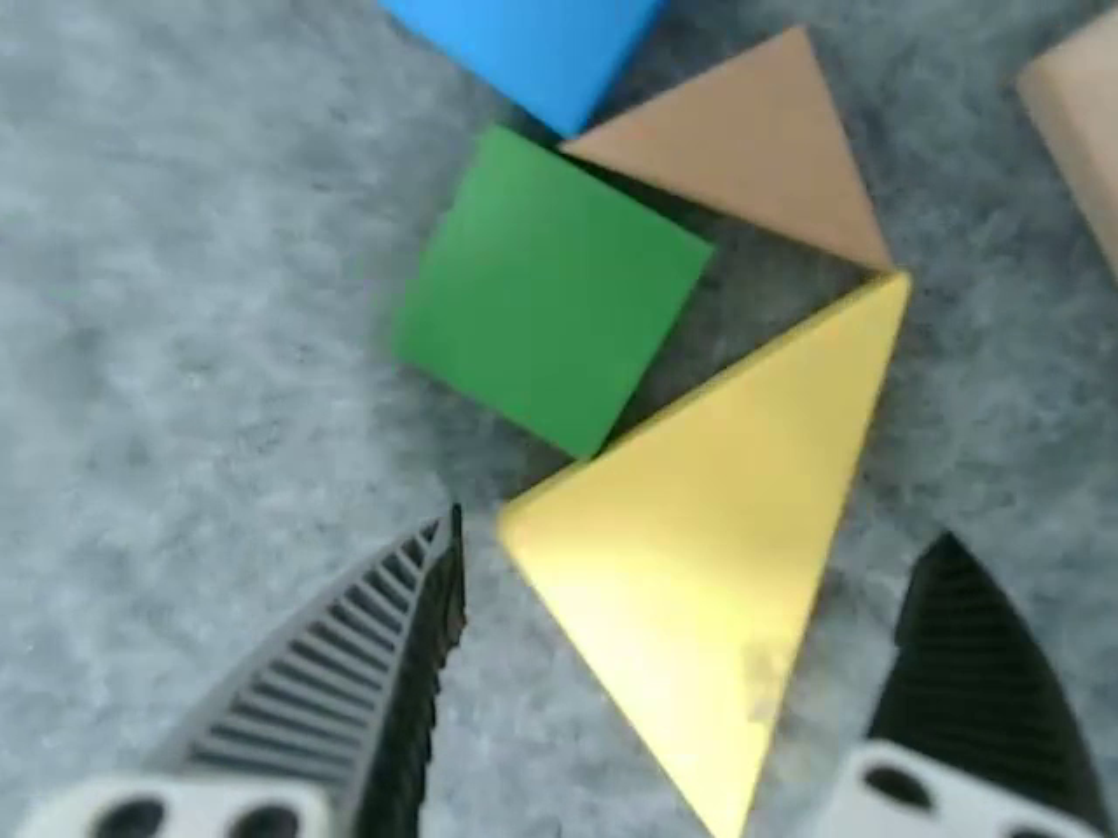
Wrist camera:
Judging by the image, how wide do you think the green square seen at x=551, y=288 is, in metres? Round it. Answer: I'd put it at 0.04 metres.
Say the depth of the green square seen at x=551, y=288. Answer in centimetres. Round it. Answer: The green square seen at x=551, y=288 sits about 11 centimetres away.
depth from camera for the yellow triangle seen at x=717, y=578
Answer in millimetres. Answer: Around 117 millimetres.
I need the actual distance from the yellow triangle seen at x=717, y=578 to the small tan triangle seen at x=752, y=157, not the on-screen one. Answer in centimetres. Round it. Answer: It's about 6 centimetres.
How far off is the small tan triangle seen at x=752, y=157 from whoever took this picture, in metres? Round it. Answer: About 0.10 metres from the camera.
